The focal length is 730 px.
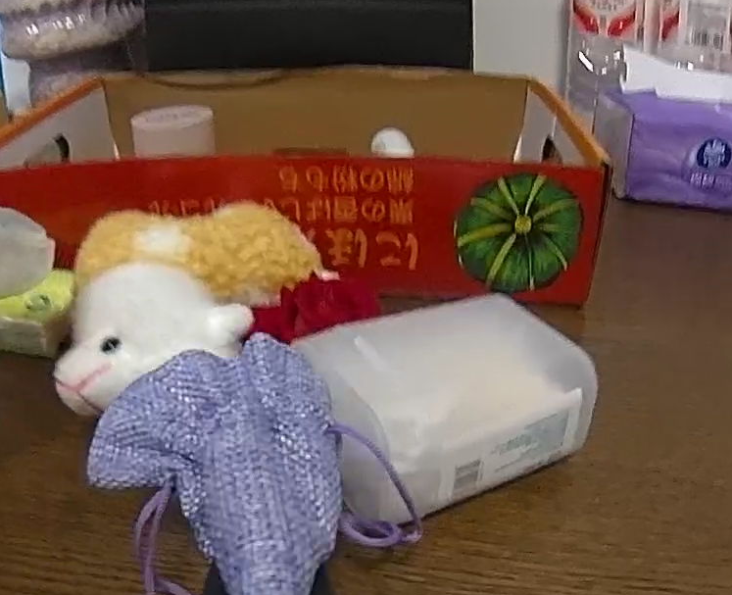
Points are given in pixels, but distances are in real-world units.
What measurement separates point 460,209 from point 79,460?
0.193m

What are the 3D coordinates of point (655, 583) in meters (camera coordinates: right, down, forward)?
(0.090, 0.082, 0.197)

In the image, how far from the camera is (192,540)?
0.206 m

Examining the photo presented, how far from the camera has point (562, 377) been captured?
0.227 metres

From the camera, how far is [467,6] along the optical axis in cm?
50.2

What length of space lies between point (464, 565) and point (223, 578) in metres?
0.112

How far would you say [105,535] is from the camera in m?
0.207

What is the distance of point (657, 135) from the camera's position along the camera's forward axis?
47.3 centimetres

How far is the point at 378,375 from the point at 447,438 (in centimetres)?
2.9

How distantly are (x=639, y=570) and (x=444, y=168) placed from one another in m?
0.187

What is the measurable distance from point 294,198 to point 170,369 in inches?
7.04

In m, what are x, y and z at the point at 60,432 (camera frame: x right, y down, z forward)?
(-0.114, 0.049, 0.253)

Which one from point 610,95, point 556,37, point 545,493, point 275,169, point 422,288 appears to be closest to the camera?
point 545,493

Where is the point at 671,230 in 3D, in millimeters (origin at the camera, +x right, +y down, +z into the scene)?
(203, -49, 453)

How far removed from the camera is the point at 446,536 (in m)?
0.214

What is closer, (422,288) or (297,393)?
(297,393)

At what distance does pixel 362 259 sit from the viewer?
34.3 centimetres

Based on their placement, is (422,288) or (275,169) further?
(422,288)

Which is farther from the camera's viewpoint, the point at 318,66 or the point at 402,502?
the point at 318,66

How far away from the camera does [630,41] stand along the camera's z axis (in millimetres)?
547

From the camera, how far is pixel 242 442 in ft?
0.450

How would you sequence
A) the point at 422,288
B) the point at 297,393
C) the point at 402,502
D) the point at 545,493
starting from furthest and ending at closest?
1. the point at 422,288
2. the point at 545,493
3. the point at 402,502
4. the point at 297,393

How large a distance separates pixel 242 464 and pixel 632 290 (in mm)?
292
